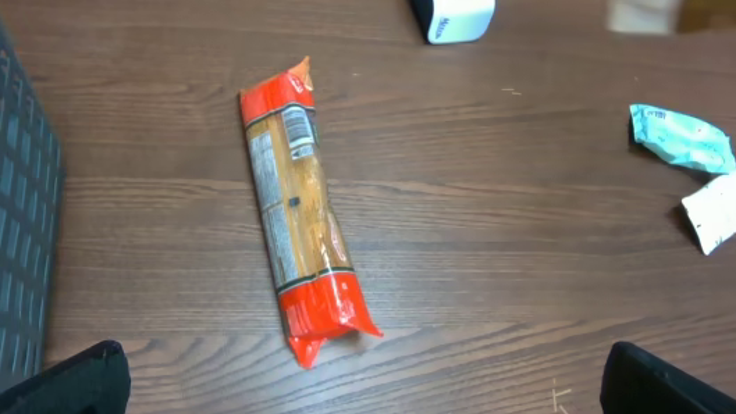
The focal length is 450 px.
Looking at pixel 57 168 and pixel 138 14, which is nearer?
pixel 57 168

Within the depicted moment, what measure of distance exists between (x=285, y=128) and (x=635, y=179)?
0.45 meters

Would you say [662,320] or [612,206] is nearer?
[662,320]

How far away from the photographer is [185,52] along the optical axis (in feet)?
1.73

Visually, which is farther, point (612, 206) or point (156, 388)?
point (612, 206)

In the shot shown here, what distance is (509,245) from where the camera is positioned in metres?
0.51

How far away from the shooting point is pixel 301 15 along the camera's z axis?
1.922 ft

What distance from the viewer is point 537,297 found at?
0.49 meters

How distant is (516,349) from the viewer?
462mm

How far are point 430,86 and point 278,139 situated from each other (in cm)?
23.0

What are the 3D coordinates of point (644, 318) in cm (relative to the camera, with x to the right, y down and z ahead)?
(30.8, 12.5, 50.6)

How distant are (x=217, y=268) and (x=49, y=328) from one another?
0.15 metres

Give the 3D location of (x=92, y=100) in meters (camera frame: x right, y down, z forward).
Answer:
(-0.298, -0.115, 0.478)

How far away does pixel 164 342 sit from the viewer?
399 mm

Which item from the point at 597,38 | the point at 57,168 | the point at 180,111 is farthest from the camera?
the point at 597,38

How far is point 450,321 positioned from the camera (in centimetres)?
46.0

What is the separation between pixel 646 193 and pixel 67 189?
2.187ft

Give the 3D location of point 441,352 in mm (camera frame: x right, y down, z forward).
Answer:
(72, 143, 446)

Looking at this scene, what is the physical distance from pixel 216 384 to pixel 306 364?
0.08 m

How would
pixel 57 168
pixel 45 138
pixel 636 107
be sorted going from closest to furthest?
pixel 45 138
pixel 57 168
pixel 636 107

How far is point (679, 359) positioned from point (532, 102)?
347mm

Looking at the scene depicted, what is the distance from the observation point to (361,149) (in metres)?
0.52

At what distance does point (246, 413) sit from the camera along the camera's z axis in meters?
0.39
